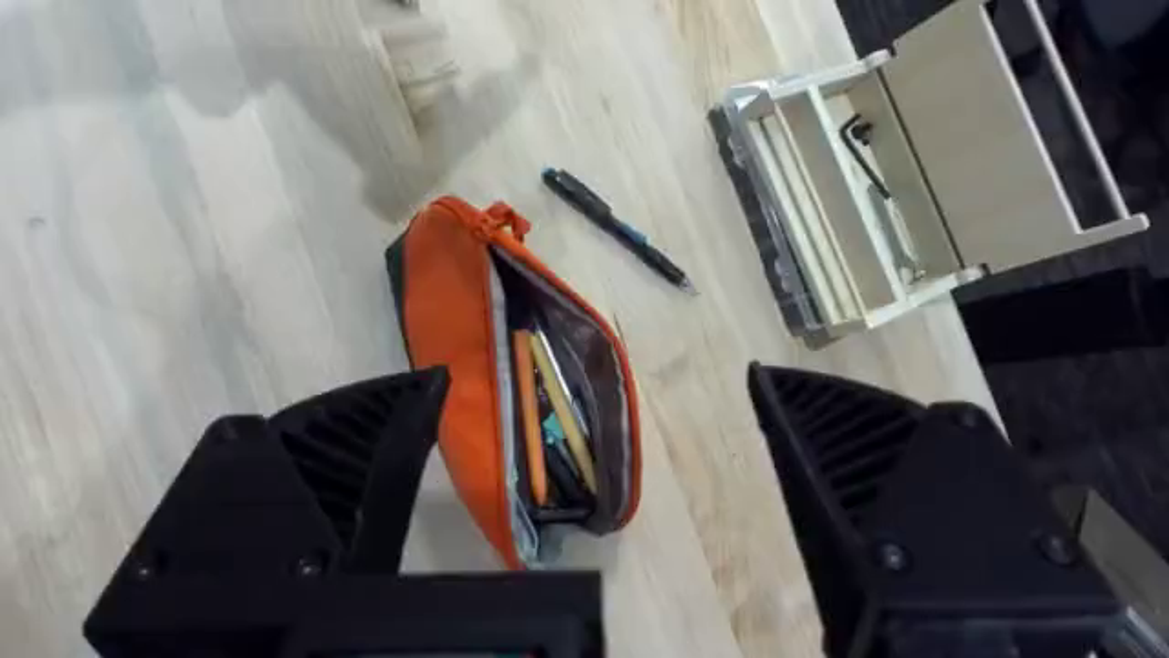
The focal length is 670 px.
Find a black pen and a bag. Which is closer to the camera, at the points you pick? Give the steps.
Black pen: pixel (561, 181), depth ≈ 47.5 cm
Bag: pixel (488, 311), depth ≈ 36.6 cm
Comparison: 36.6 < 47.5
Closer to the camera: bag
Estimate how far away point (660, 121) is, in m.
0.52
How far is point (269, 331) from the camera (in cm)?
40.5
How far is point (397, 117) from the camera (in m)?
0.45
